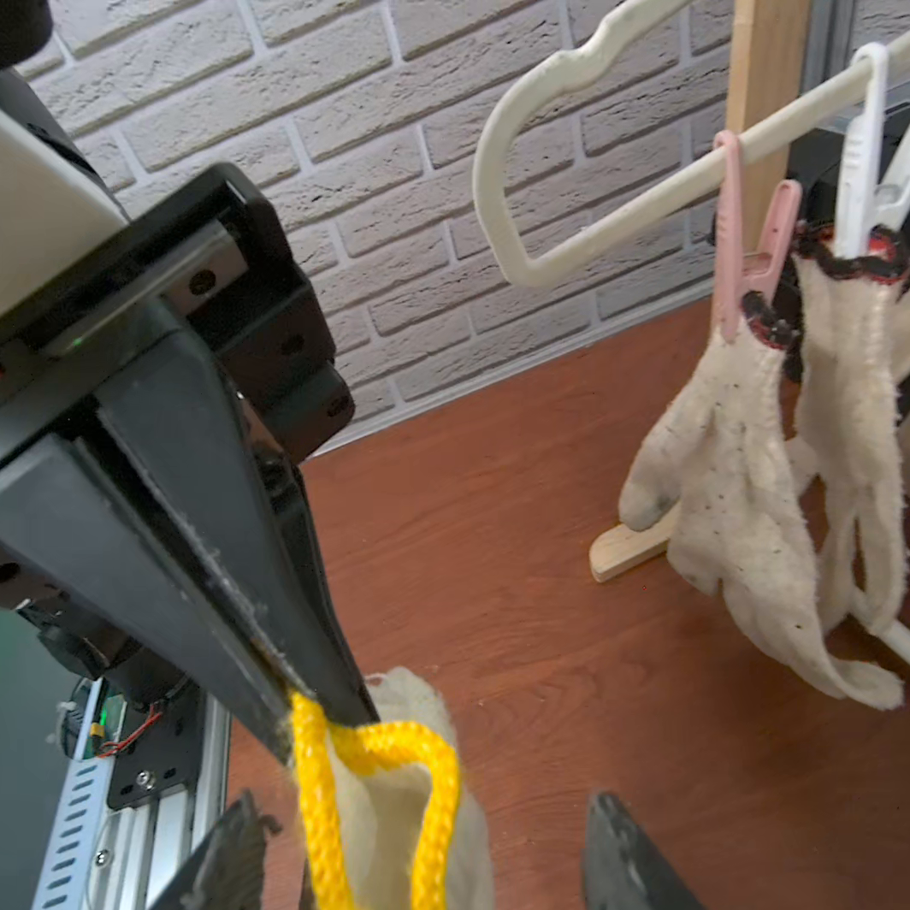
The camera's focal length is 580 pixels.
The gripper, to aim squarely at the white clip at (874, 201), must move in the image up.
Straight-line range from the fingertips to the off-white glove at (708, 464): twenty-six centimetres.
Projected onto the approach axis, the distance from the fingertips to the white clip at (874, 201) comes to twenty centimetres.
